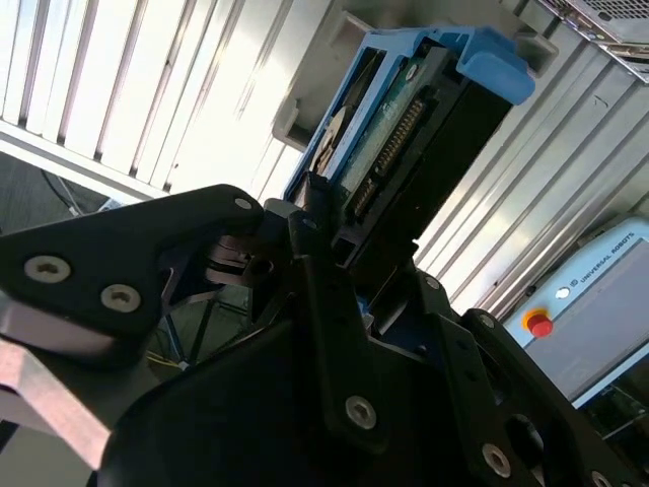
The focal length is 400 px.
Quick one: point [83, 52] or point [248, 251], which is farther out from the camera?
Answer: point [83, 52]
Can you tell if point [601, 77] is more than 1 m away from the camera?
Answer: no
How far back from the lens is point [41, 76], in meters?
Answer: 0.406 m
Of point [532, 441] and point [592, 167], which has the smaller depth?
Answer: point [532, 441]
